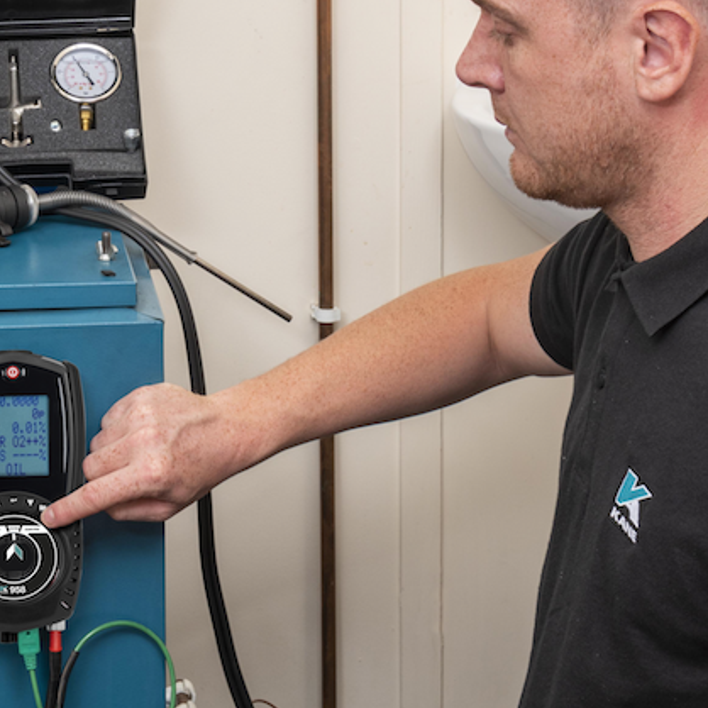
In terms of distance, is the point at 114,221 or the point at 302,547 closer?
the point at 114,221

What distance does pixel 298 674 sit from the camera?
6.16ft

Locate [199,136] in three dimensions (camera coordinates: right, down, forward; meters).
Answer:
(-0.21, -0.30, 1.72)

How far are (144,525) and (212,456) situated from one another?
0.27 feet

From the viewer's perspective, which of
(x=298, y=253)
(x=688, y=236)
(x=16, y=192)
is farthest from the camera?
(x=298, y=253)

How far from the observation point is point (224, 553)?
1.83 meters

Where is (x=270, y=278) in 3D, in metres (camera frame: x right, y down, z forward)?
(-0.12, -0.11, 1.77)

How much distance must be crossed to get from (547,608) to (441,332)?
289 mm

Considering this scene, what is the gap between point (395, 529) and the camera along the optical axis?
1.86 m

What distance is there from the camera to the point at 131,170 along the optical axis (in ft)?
4.32

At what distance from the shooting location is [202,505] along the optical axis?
1.20 metres

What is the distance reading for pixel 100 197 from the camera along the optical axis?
1225mm

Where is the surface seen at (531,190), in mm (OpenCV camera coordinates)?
(135, -125, 982)

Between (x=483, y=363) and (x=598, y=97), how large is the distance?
1.23 ft

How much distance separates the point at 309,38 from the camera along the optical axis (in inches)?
67.6

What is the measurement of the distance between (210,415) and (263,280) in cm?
76

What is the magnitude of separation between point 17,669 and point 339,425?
357 millimetres

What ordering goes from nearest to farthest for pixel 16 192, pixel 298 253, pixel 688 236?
pixel 688 236
pixel 16 192
pixel 298 253

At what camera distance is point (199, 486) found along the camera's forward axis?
3.32 ft

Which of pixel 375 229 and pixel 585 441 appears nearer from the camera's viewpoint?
pixel 585 441

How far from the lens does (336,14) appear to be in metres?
1.72

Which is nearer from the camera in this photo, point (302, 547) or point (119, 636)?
point (119, 636)

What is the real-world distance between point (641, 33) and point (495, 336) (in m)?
0.40
